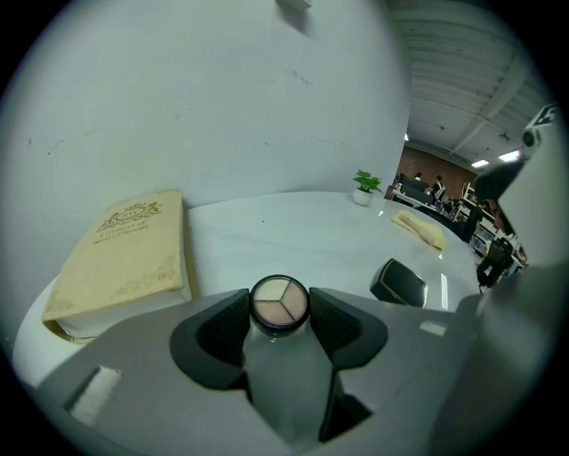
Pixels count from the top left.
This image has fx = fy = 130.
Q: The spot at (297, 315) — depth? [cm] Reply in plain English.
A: The camera sees the spot at (297, 315) at a depth of 9 centimetres.
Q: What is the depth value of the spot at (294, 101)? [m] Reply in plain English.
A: The camera sees the spot at (294, 101) at a depth of 0.26 metres.
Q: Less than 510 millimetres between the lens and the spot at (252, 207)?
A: yes
